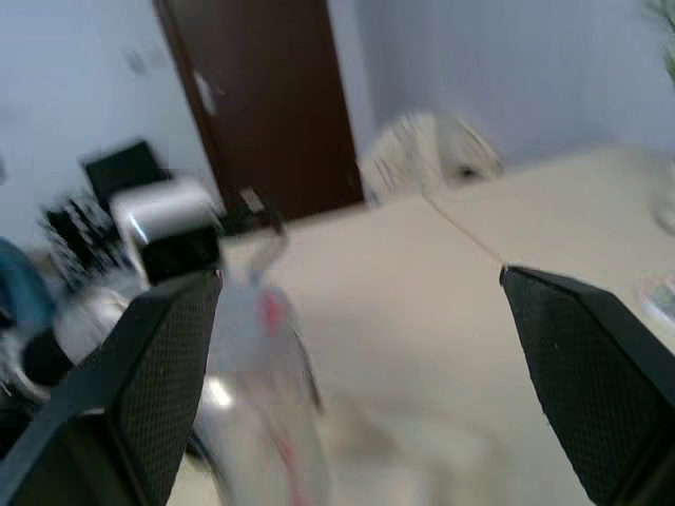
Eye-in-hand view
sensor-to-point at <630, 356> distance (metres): 0.06
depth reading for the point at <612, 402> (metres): 0.06
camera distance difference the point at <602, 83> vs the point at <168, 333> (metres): 0.74
